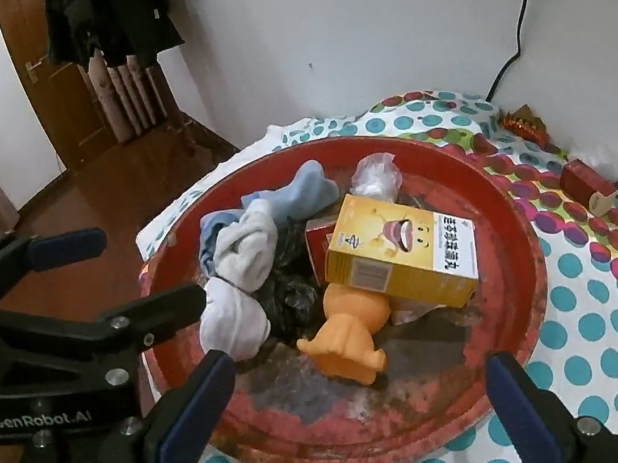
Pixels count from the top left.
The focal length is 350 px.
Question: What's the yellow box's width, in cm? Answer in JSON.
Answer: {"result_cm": 5.6}

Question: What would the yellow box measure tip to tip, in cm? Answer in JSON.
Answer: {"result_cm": 8.5}

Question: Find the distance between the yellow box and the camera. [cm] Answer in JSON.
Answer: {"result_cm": 19.5}

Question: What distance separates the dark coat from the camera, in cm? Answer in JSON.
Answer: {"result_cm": 75.8}

